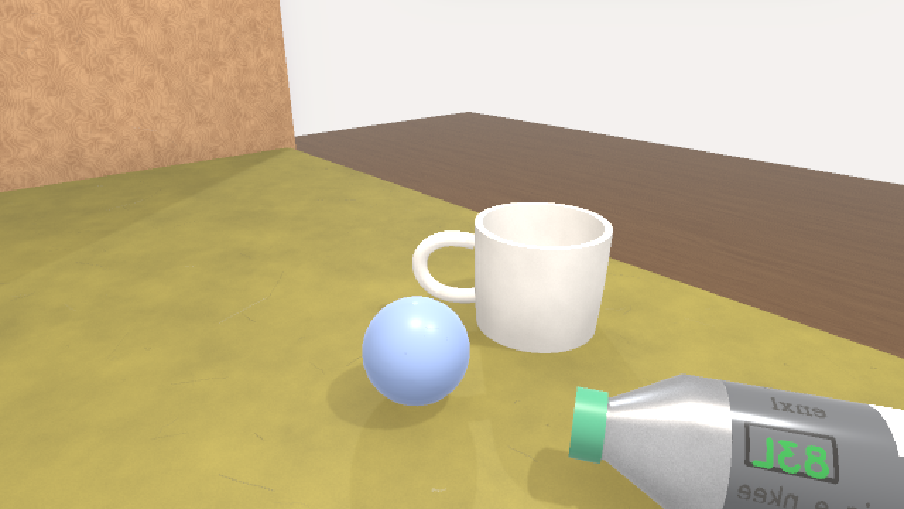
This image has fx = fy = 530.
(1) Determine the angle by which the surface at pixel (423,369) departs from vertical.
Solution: Approximately 14°
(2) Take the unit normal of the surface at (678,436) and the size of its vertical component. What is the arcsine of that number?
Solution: Approximately 38°
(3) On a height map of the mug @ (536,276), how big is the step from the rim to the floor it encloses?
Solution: Approximately 0.066 m
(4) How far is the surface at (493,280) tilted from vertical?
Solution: Approximately 2°
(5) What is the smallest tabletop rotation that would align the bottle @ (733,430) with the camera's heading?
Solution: Approximately 74°
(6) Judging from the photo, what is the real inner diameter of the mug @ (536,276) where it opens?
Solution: Approximately 0.077 m
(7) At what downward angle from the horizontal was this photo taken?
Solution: Approximately 24°
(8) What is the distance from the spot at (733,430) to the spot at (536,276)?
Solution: Approximately 0.135 m
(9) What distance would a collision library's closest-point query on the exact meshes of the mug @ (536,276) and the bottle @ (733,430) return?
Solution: Approximately 0.078 m
